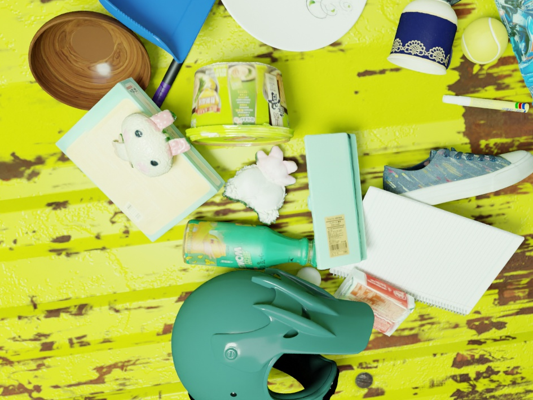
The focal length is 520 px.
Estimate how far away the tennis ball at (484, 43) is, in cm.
74.7
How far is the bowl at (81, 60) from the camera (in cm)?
70.0
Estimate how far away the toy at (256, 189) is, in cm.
77.7
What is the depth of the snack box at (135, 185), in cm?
73.2
